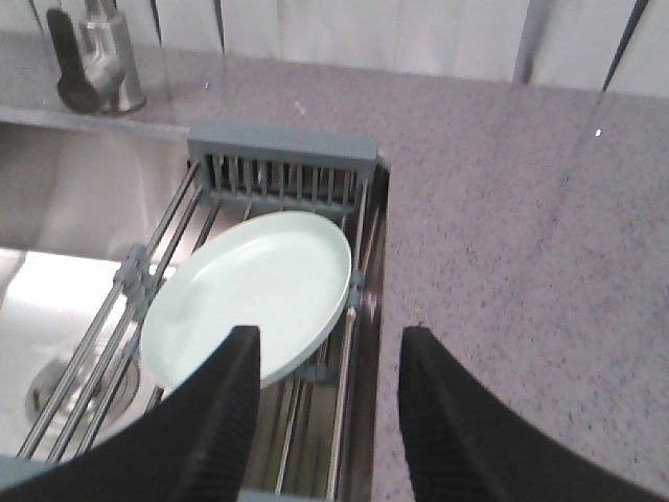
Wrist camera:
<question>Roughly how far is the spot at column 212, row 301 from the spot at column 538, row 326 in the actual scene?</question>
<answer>About 26.3 centimeters, straight-line.</answer>
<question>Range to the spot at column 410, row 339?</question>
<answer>11.0 centimeters or so.</answer>
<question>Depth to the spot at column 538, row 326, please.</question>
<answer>The camera is 36.9 centimeters from the spot at column 538, row 326.</answer>
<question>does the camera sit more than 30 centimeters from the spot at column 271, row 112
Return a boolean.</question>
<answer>true</answer>
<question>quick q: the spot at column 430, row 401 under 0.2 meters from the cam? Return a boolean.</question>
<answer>true</answer>
